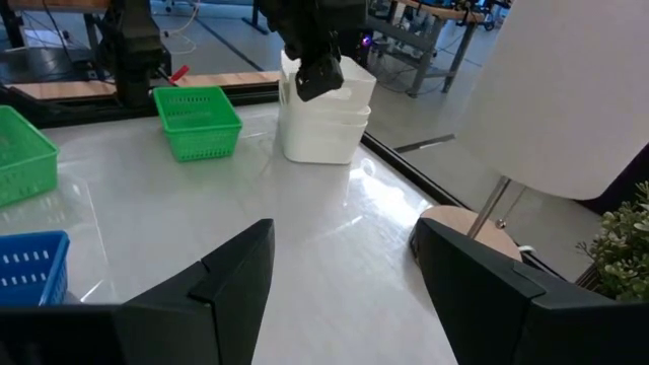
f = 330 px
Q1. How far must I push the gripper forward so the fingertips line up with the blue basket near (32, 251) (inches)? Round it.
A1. Roughly 6 in

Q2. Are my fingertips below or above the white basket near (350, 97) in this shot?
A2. Below

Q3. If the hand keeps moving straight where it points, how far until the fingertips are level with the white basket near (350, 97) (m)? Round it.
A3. Roughly 0.44 m

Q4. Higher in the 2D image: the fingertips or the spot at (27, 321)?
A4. The fingertips

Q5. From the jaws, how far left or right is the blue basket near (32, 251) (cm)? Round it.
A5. 27 cm left

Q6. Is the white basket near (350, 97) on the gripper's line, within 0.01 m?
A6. Nope

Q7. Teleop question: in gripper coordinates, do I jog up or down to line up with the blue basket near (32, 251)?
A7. Down

